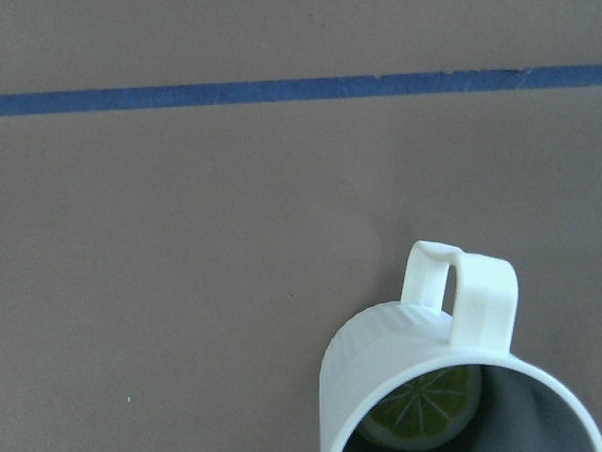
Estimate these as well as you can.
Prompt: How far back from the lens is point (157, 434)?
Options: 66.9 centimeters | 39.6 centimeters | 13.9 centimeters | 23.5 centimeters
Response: 23.5 centimeters

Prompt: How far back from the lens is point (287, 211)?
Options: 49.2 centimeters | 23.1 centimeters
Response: 23.1 centimeters

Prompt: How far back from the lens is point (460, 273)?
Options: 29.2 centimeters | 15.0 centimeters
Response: 15.0 centimeters

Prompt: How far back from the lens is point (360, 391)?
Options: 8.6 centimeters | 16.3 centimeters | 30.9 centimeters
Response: 16.3 centimeters

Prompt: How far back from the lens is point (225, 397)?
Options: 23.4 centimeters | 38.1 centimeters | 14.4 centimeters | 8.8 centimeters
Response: 23.4 centimeters

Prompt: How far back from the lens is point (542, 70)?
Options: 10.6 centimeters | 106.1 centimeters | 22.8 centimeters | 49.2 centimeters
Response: 22.8 centimeters

